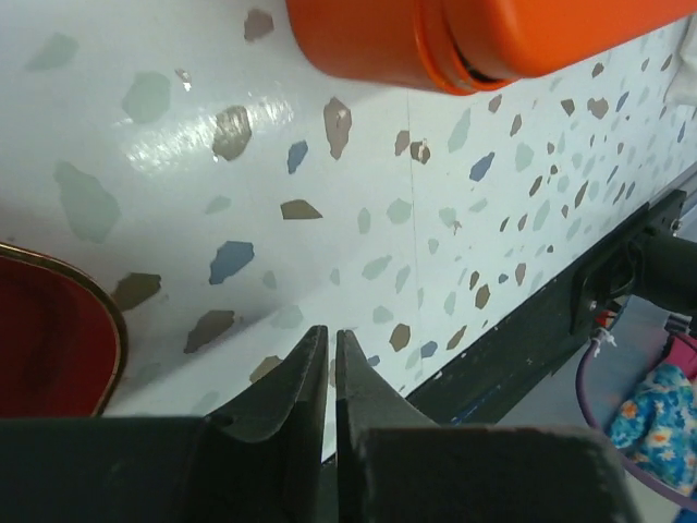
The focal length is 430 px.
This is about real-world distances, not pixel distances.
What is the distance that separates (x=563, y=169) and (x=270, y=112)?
0.210 meters

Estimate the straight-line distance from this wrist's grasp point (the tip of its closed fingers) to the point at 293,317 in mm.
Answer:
30

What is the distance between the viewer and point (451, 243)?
222 millimetres

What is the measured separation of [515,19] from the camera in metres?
0.078

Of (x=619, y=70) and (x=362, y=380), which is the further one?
(x=619, y=70)

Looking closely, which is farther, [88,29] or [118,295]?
[118,295]

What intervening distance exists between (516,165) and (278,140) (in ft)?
0.488

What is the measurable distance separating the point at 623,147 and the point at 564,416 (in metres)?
0.308

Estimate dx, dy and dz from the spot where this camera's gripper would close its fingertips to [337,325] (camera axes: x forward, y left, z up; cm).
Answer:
(4.3, 0.0, -0.3)

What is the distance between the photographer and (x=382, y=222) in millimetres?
184

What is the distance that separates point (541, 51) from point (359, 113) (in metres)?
0.078

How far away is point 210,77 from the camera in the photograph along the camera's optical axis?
0.118 metres

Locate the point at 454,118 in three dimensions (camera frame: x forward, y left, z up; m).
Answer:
(0.186, -0.044, 0.065)

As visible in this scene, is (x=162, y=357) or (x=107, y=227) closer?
(x=107, y=227)

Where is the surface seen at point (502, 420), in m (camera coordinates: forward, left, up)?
(0.363, -0.126, -0.133)

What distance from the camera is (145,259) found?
0.413 feet

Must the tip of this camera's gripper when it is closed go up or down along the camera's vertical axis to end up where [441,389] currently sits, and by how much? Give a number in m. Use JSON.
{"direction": "down", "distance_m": 0.057}

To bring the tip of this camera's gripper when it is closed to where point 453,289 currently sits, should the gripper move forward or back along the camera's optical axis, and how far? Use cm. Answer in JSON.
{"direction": "forward", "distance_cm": 9.3}

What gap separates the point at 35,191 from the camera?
0.336ft

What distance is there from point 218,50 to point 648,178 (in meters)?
0.396

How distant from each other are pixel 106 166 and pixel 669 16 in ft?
0.521

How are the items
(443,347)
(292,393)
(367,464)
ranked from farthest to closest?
(443,347) → (292,393) → (367,464)

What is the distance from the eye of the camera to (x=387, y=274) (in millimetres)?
199

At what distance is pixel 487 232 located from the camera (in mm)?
240

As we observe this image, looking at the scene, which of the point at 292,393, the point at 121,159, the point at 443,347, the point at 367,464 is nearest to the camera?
the point at 367,464

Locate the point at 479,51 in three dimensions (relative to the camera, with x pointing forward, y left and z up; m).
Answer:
(0.086, -0.025, 0.043)

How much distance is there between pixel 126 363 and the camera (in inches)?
5.30
